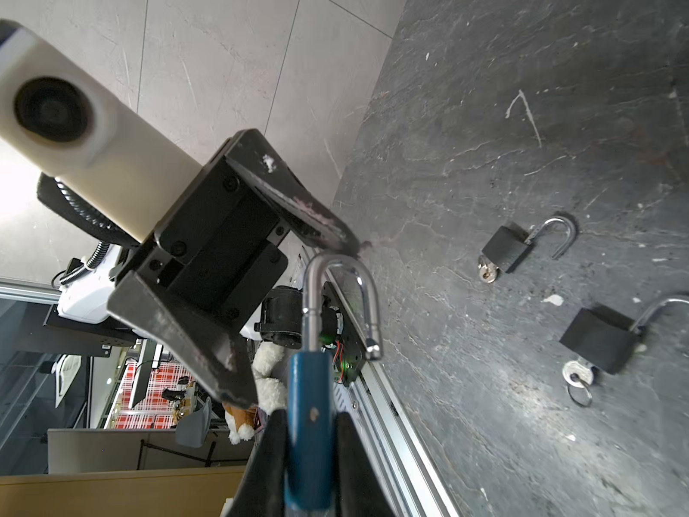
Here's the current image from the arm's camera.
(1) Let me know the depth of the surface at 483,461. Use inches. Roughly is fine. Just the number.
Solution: 11
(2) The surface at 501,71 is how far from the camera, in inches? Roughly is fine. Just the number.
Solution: 13
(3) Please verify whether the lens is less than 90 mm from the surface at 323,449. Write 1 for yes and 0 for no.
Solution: 1
